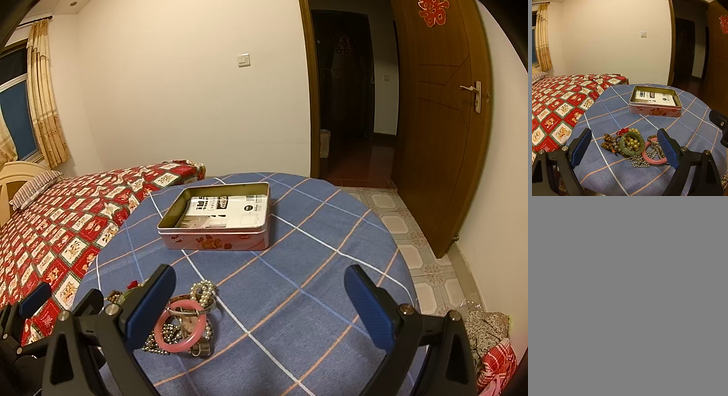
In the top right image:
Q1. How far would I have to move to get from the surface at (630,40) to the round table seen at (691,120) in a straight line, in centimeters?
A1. As the crow flies, the surface at (630,40) to the round table seen at (691,120) is 144.4 cm.

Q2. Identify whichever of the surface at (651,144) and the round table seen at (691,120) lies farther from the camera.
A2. Of the surface at (651,144) and the round table seen at (691,120), the one sitting further away is the round table seen at (691,120).

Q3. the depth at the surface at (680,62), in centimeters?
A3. Relative to the camera, the surface at (680,62) sits at a depth of 253.1 cm.

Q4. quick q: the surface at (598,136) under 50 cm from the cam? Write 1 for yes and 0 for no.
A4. 1

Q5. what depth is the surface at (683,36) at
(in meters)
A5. The surface at (683,36) is at a depth of 2.073 m.

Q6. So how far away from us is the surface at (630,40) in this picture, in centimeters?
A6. The surface at (630,40) sits 129.5 cm from the camera.

